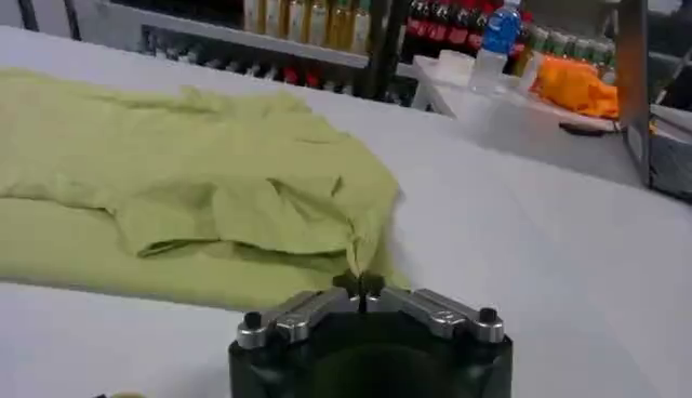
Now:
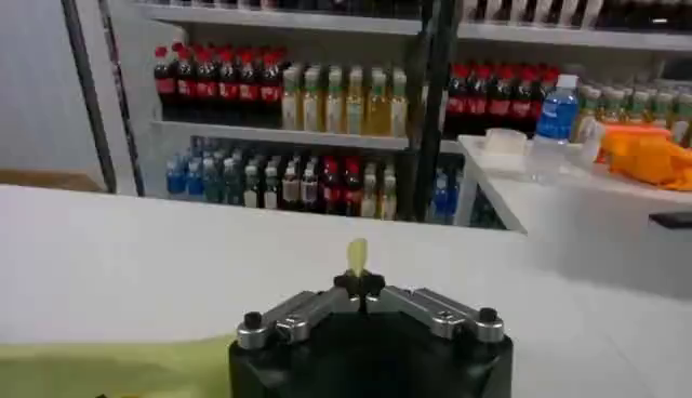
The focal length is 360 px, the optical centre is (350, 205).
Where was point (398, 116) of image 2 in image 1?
[360, 32]
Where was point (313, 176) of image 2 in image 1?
hidden
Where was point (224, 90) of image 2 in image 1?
out of view
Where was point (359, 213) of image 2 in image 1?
hidden
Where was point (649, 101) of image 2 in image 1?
[588, 48]
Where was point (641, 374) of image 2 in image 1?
[517, 195]
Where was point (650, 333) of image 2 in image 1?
[532, 179]
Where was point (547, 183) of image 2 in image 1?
[485, 96]
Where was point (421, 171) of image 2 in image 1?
[376, 89]
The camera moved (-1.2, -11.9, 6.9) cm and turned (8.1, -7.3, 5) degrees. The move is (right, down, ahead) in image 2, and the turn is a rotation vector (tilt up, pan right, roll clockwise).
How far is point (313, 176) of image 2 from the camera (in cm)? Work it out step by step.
Same point in image 1: hidden, so can't triangulate
Depth ≈ 127.8 cm
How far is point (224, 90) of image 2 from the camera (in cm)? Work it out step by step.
Same point in image 1: out of view, so can't triangulate
Depth ≈ 118.2 cm
